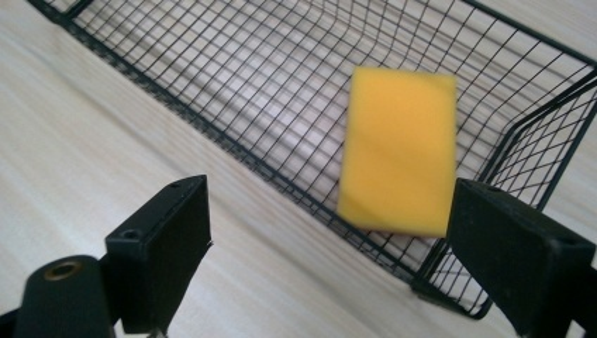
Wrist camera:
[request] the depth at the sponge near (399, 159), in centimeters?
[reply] 19 cm
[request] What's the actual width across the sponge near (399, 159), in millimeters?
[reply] 68 mm
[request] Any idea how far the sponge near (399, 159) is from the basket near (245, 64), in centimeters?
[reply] 15 cm
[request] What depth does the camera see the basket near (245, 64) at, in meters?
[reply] 0.25 m
